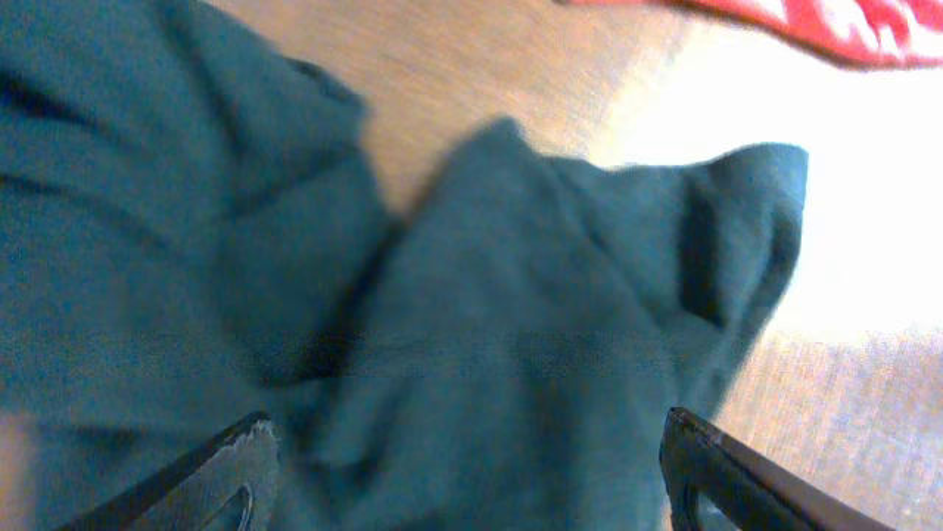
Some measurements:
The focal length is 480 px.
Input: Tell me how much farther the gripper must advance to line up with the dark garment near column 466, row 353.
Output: About 6.8 cm.
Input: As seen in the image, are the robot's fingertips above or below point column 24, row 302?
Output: Below.
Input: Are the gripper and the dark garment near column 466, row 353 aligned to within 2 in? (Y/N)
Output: Y
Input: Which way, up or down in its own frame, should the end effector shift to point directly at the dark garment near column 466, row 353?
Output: Down.
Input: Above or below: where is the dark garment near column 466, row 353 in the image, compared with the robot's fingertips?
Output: Above.
